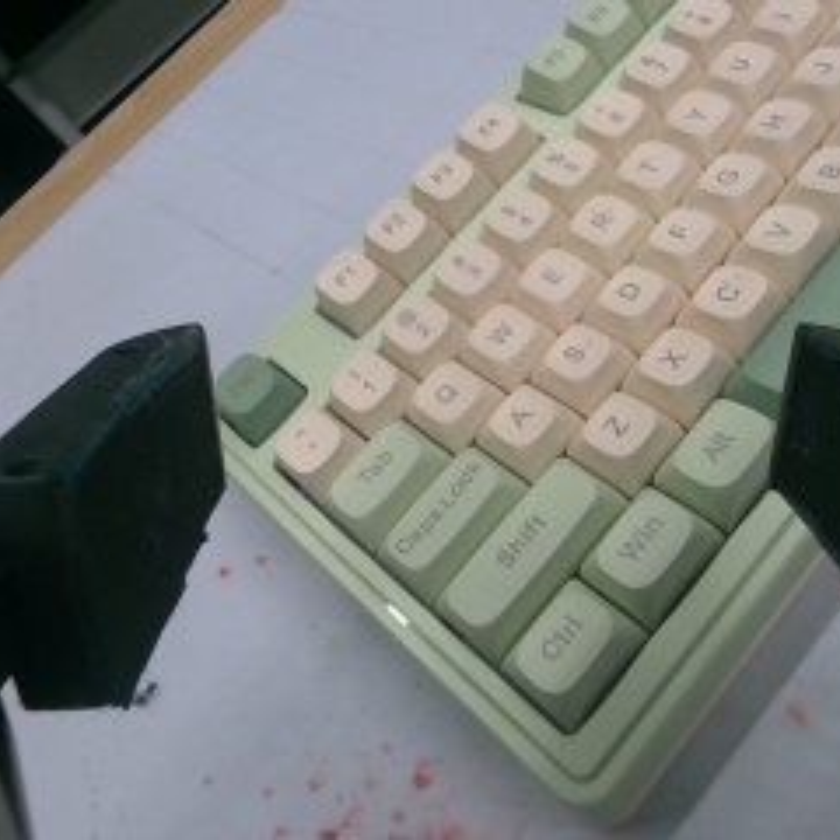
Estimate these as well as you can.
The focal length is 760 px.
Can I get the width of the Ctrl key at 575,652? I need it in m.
0.021 m
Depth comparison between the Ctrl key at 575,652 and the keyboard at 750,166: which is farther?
the keyboard
